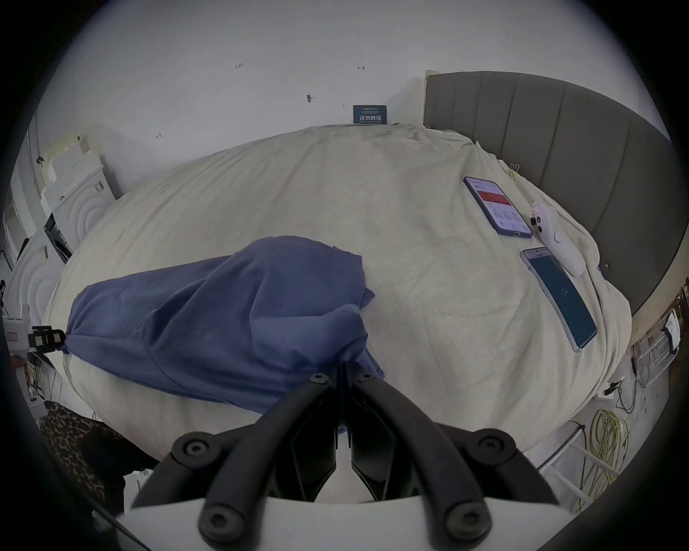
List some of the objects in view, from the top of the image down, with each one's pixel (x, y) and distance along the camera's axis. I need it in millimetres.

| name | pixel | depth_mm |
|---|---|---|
| dark blue sign | [363, 114] | 843 |
| smartphone | [504, 217] | 247 |

